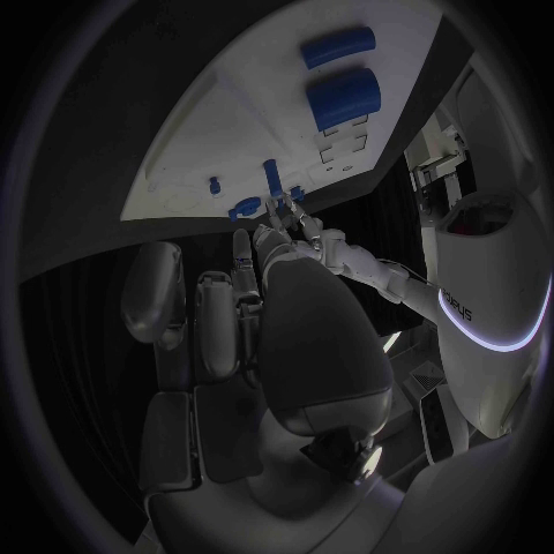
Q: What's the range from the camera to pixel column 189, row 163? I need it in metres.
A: 0.124 m
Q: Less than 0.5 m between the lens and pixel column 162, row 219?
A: yes
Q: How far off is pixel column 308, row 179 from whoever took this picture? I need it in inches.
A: 11.8 in
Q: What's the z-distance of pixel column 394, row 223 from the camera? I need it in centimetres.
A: 119.2 cm
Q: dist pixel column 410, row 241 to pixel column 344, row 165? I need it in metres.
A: 1.490 m
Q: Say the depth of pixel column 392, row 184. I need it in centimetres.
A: 111.0 cm
